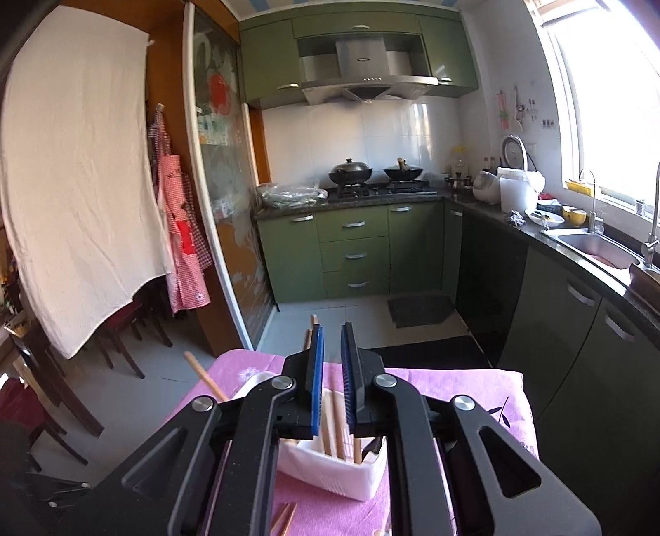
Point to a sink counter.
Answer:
(594, 243)

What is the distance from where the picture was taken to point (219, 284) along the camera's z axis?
120.6 cm

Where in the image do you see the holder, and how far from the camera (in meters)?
[334, 470], 0.161 meters

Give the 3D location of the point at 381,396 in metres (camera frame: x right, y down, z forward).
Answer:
(0.017, 0.040, 0.074)

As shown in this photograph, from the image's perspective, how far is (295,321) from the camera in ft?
6.038

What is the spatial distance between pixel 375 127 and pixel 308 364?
2.181 meters

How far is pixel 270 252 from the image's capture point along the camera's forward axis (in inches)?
69.62

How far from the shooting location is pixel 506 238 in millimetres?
876

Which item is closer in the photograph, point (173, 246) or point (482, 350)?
point (173, 246)

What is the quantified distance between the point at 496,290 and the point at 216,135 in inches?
65.31

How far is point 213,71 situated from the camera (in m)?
1.031

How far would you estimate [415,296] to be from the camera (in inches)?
73.95

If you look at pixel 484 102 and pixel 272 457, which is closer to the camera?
pixel 272 457

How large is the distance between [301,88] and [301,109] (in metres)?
0.444

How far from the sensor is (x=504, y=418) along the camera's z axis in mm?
265

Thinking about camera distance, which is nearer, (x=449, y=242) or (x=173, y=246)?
(x=173, y=246)

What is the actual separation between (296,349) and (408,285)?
0.937m

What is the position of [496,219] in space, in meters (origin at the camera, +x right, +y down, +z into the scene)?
(0.749, -0.235, 0.930)

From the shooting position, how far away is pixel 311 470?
18.7 cm
